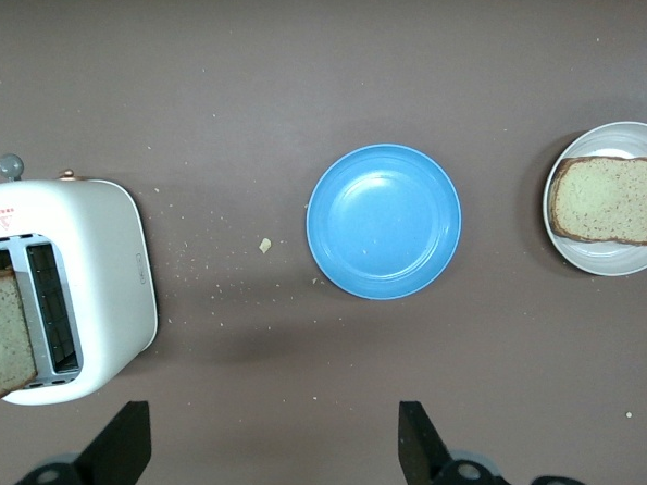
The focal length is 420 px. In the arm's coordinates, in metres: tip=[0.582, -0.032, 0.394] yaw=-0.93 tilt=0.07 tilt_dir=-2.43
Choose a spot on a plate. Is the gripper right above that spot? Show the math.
Plate: at (384, 208)
Going straight down, the gripper lands at: (293, 250)
Gap right in the image ≈ 0.118 m
Gap up in the image ≈ 0.055 m
Image right, in the arm's axes = (cos(yaw), sin(yaw)) = (cos(-0.93), sin(-0.93)) = (0.598, -0.802)
Image up, in the arm's axes = (-sin(yaw), cos(yaw)) = (0.802, 0.598)
Move = gap right * image right + gap up * image up = 0.118 * (0.598, -0.802) + 0.055 * (0.802, 0.598) = (0.115, -0.062) m
Goal = tip + move = (0.582, -0.032) + (0.115, -0.062) = (0.697, -0.094) m
Length of the move = sqrt(0.115^2 + (-0.062)^2) = 0.131 m
Lined up (within 0.02 m)? 0.131 >= 0.02, so no
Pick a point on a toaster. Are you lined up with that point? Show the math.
Toaster: at (67, 232)
Going straight down, the gripper lands at: (293, 250)
Gap right in the image ≈ -0.209 m
Gap up in the image ≈ 0.046 m
Image right, in the arm's axes = (cos(yaw), sin(yaw)) = (cos(-0.93), sin(-0.93)) = (0.598, -0.802)
Image up, in the arm's axes = (-sin(yaw), cos(yaw)) = (0.802, 0.598)
Move = gap right * image right + gap up * image up = -0.209 * (0.598, -0.802) + 0.046 * (0.802, 0.598) = (-0.088, 0.195) m
Goal = tip + move = (0.582, -0.032) + (-0.088, 0.195) = (0.494, 0.163) m
Length of the move = sqrt((-0.088)^2 + 0.195^2) = 0.214 m
Lined up (within 0.02 m)? 0.214 >= 0.02, so no
